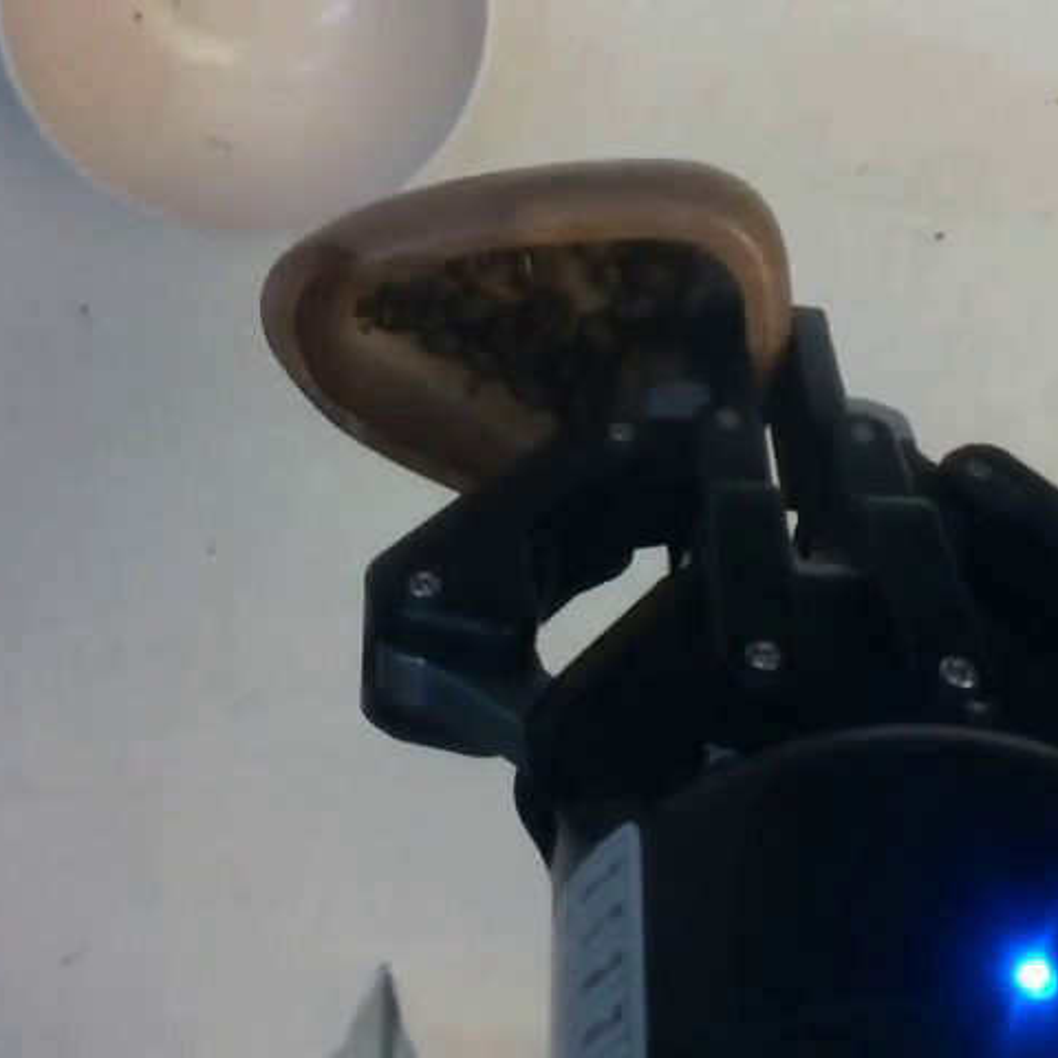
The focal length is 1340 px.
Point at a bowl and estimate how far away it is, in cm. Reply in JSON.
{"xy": [241, 100], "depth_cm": 38.7}
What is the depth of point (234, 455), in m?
0.478
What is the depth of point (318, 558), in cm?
51.9
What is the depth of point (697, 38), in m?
0.425
